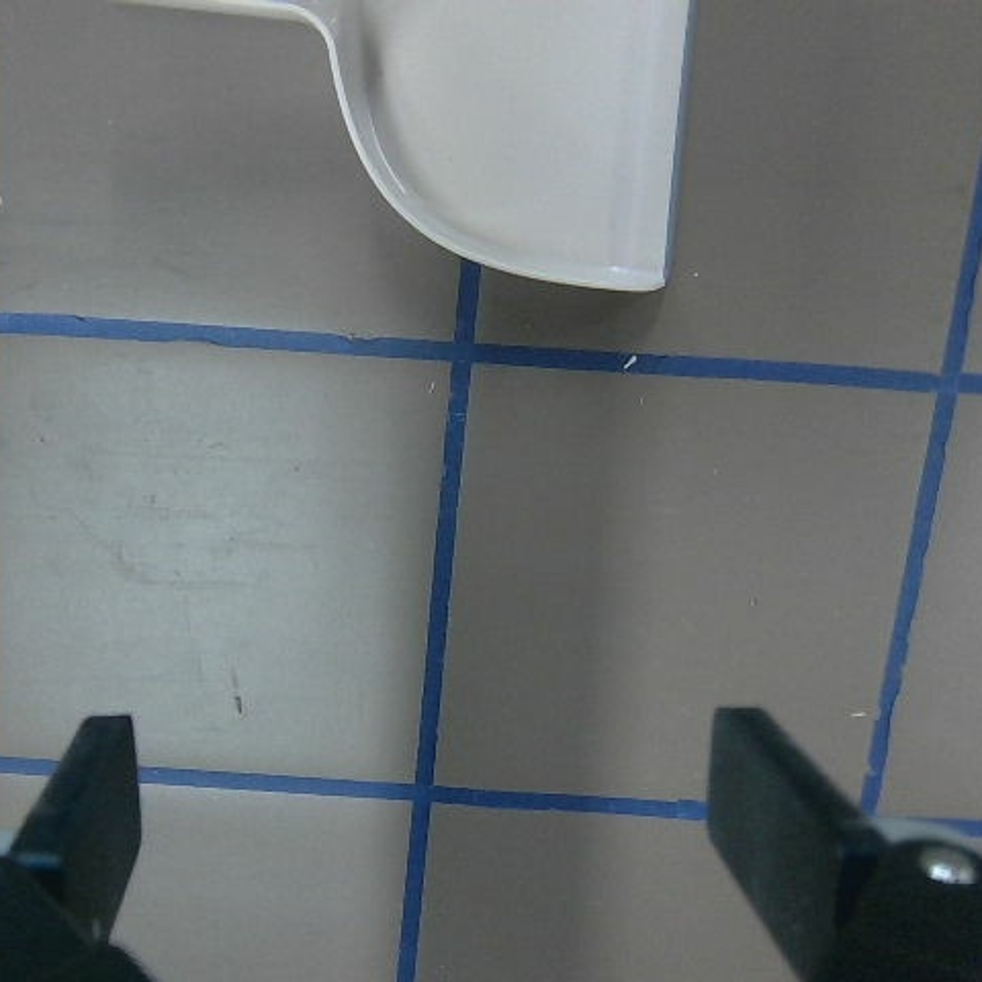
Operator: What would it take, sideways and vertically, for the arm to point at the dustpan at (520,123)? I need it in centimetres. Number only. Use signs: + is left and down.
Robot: [-5.9, -14.5]
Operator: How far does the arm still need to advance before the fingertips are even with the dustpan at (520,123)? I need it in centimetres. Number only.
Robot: 32.3
